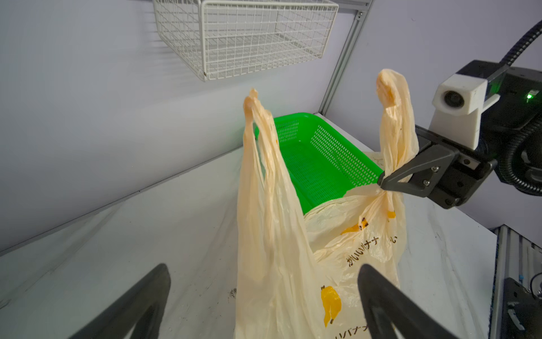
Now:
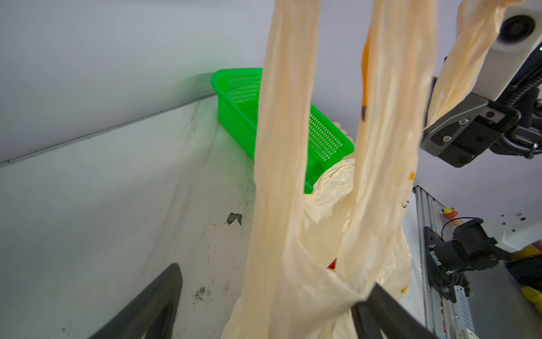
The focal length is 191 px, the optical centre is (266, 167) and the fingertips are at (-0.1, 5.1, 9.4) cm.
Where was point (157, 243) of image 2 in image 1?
[209, 250]
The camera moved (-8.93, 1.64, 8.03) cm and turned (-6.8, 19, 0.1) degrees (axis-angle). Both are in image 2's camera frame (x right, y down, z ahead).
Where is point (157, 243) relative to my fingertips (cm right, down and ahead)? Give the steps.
Same point in image 1: (209, 250)
Lens distortion: small
Corrected for the turn = (209, 250) rotated by (6.8, -19, -0.1) degrees = (134, 236)
Shift in x = 134 - 157 = -23 px
Pixels from centre = 134 - 266 = -132 px
Depth = (focal length * move right - pixels from centre * move ahead) / shift = (191 * (-8.93) - (-132) * 8.03) / (-23) = (-1705.63 - (-1059.96)) / (-23) = -645.67 / (-23) = 28.1 cm
Right of the camera ≈ -16.1 cm
Down from the camera ≈ 10.5 cm
From the fingertips = (right, down, depth) - fingertips = (-16.1, 10.5, 28.1) - (-0.1, 5.1, 9.4) = (-16.0, 5.4, 18.7) cm
Would the fingertips close on that exact spot? no
